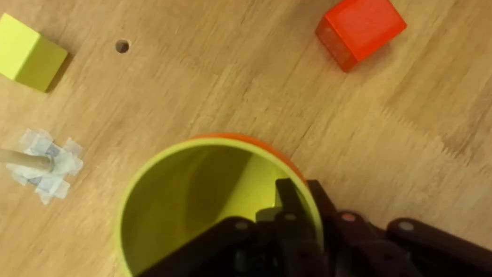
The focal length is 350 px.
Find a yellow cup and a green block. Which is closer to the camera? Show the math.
Yellow cup: at (164, 217), depth ≈ 18.2 cm
Green block: at (20, 54), depth ≈ 21.6 cm
Comparison: 18.2 < 21.6
Answer: yellow cup
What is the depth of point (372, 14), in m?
0.206
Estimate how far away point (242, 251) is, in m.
0.114
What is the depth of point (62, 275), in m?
0.246
